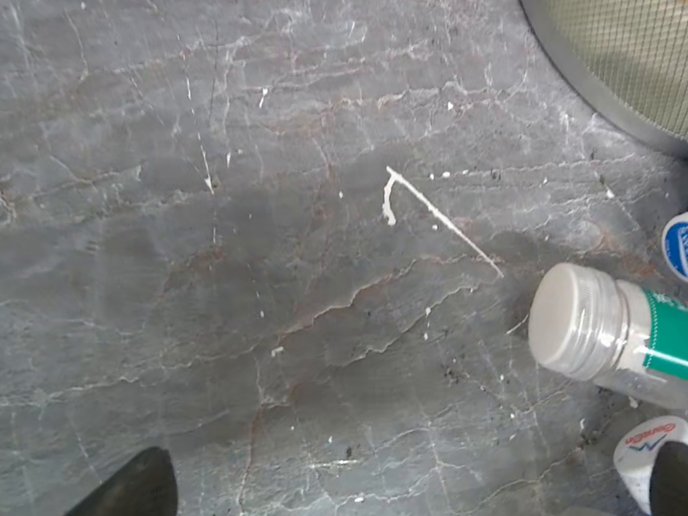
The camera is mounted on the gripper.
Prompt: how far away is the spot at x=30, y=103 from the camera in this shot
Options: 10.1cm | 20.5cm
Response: 20.5cm

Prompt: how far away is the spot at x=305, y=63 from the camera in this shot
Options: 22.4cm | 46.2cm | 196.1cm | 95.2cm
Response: 22.4cm

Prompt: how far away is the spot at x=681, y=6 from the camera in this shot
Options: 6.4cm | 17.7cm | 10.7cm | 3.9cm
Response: 17.7cm

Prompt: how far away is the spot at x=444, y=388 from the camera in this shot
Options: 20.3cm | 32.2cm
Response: 20.3cm

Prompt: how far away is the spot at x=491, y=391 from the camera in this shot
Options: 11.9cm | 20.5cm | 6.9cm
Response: 20.5cm

